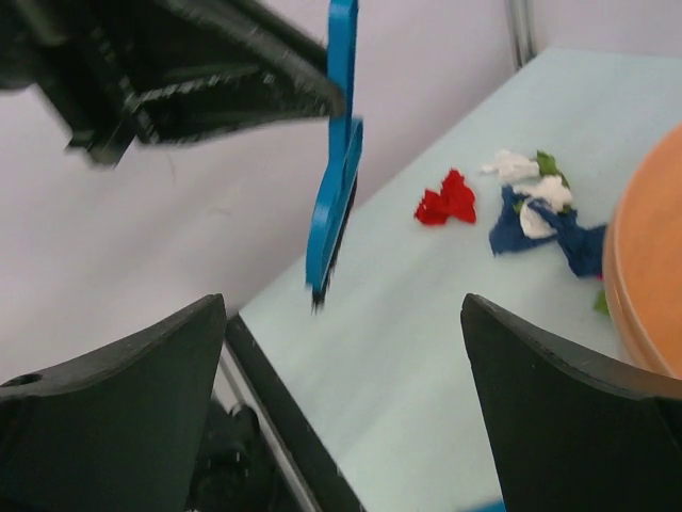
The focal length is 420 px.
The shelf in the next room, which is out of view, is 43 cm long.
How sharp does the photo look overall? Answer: The photo is somewhat soft and blurry, with little fine detail.
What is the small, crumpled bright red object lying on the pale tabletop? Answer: A piece of crumpled cloth
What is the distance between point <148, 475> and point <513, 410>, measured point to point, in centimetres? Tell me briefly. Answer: Estimated: 8.4 centimeters.
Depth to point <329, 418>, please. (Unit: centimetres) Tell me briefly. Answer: Point <329, 418> sits about 45.5 centimeters away.
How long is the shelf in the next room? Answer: 43 cm
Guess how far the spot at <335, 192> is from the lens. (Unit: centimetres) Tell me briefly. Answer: Estimated at 20.0 centimeters.
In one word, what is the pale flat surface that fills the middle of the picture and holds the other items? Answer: Table
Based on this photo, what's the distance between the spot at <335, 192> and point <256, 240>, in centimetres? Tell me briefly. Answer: Around 47.6 centimeters, point to point.
